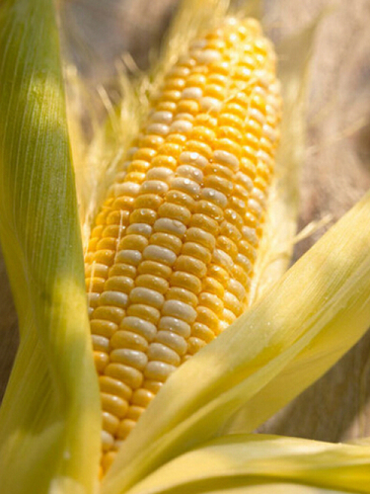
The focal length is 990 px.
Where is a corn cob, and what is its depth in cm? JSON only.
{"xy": [181, 220], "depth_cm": 26.4}
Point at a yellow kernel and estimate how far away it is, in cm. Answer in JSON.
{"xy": [124, 374], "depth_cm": 24.0}
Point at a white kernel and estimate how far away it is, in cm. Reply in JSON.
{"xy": [129, 358], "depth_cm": 24.2}
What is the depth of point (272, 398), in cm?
25.5
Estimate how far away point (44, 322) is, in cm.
23.0
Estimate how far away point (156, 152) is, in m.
0.28
